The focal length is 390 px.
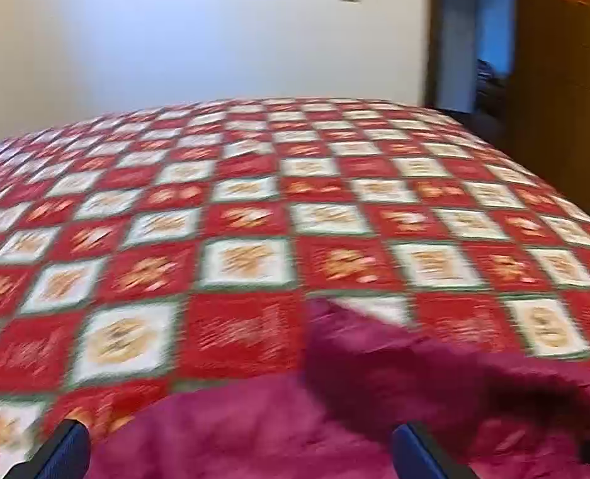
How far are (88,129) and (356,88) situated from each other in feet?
4.893

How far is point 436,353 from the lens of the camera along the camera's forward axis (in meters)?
0.202

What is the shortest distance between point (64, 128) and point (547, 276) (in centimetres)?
121.4

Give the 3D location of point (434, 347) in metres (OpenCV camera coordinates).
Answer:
(0.081, 0.058, 0.206)

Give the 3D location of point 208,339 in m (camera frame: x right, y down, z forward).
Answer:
(-0.064, 0.074, 0.276)

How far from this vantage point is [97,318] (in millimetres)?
294

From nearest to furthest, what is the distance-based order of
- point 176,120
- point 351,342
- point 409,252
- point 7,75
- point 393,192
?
point 351,342 → point 409,252 → point 393,192 → point 176,120 → point 7,75

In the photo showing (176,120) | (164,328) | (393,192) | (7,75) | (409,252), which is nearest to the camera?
(164,328)

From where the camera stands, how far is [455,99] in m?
3.714

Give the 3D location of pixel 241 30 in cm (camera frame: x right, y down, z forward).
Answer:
(-22.3, -105.7, 172.5)

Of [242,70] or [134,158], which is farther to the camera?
[242,70]

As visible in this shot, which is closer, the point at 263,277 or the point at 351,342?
the point at 351,342

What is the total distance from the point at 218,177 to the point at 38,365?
37.7 cm

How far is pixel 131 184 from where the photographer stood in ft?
1.802

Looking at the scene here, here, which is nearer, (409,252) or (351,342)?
(351,342)

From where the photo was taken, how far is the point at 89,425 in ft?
0.669

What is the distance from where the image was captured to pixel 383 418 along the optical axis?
19.5cm

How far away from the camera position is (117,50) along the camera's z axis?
1.602m

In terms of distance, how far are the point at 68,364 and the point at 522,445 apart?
332 mm

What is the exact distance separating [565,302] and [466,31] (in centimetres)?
412.1

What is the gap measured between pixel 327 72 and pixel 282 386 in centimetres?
198.5

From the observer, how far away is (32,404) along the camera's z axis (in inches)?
8.49

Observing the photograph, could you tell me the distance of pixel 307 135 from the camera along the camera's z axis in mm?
784
